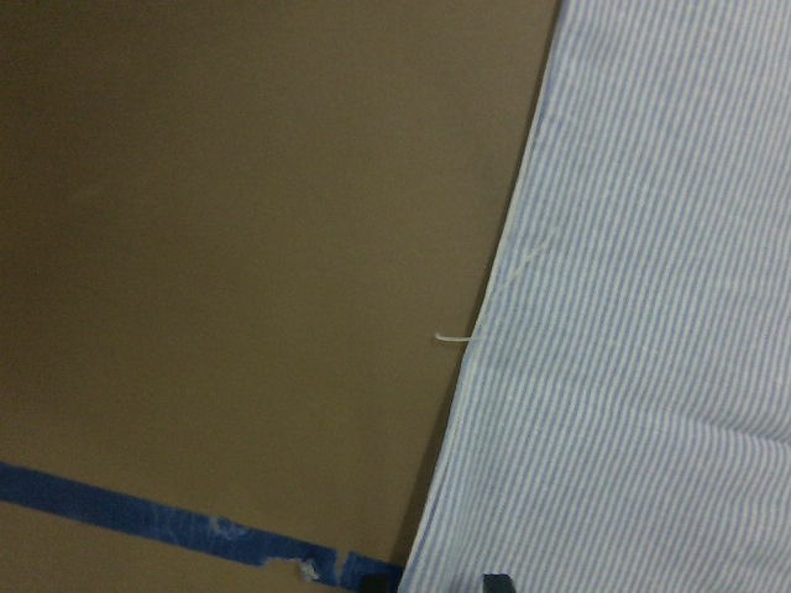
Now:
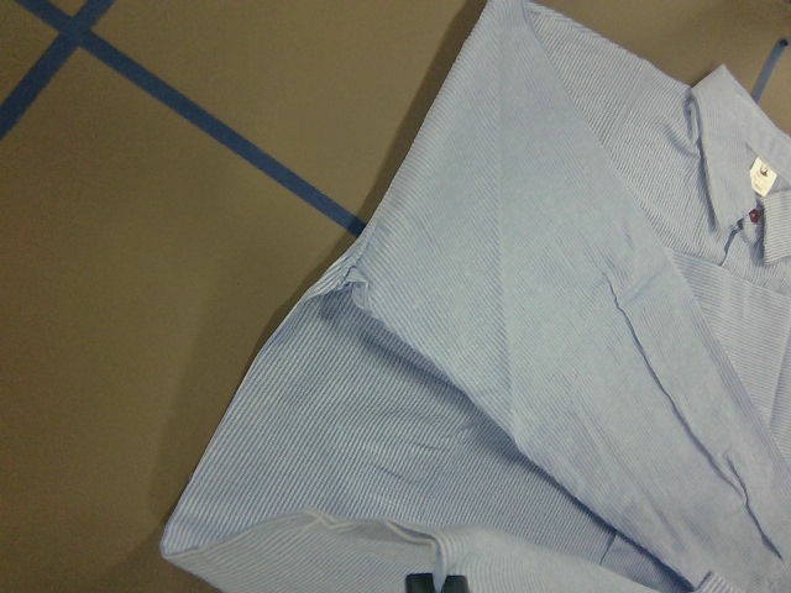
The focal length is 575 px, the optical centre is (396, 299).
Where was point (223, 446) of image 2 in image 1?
out of view
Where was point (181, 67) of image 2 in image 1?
out of view
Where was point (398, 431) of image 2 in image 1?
out of view
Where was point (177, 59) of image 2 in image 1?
out of view
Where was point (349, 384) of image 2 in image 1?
out of view
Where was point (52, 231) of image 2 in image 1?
out of view
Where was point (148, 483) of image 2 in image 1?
out of view
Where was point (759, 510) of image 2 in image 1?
out of view
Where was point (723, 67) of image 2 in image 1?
out of view
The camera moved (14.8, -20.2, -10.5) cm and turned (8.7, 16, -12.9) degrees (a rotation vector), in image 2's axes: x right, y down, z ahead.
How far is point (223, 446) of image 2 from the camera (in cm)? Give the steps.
In image 1: out of view, so can't triangulate
Estimated depth ≈ 30.0 cm
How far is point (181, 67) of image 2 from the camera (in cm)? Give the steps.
In image 1: out of view, so can't triangulate
Estimated depth ≈ 30.4 cm
